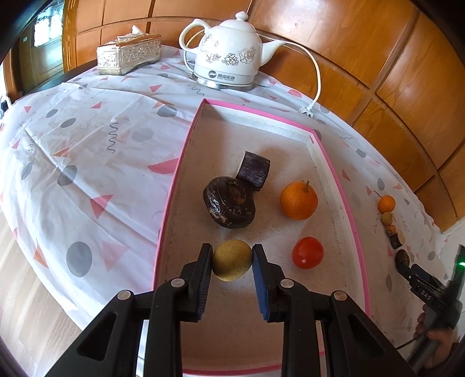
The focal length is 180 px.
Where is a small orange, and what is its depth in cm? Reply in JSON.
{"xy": [298, 199], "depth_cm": 15.8}
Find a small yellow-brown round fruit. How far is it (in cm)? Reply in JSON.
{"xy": [231, 259], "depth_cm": 10.5}
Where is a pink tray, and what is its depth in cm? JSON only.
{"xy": [231, 340], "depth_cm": 10.2}
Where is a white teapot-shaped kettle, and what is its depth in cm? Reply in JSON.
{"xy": [231, 52], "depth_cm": 25.6}
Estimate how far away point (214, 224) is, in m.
0.152
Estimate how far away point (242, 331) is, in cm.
10.8
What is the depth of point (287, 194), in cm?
16.6
